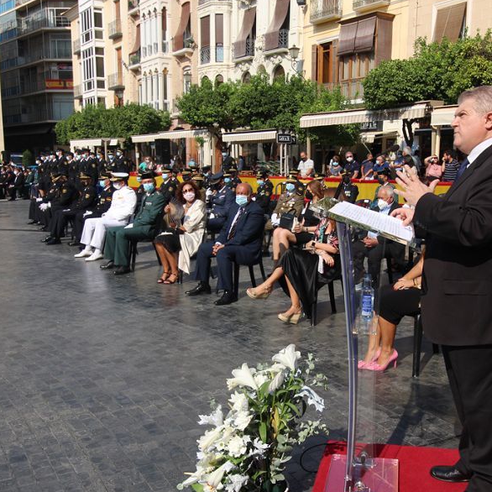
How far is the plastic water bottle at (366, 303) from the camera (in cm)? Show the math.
Opposite edges: (368, 274), (366, 332)
Physical size ≈ 29.0 cm
Apparent size = √((368 - 366)² + (332 - 274)²) = 58 px
Focal length ≈ 670 px
Depth = focal length × physical size / apparent size = 670 × 29.0 / 58 = 335.0 cm
